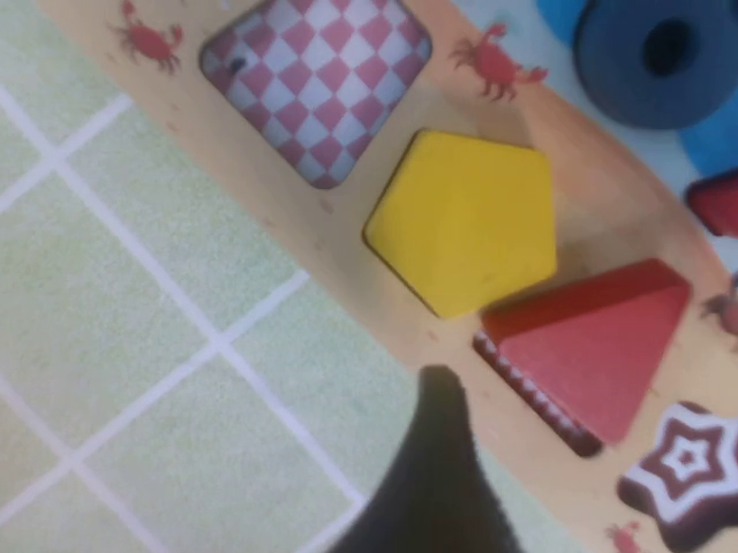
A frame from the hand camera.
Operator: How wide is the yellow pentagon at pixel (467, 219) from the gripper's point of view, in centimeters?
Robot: I'd estimate 3.6 centimeters.
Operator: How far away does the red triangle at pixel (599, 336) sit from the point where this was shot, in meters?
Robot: The depth is 0.137 meters.
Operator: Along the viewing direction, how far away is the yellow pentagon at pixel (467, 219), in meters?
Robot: It's 0.135 meters away.
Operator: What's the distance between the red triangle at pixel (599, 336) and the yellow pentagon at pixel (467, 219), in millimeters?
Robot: My estimate is 35 millimeters.
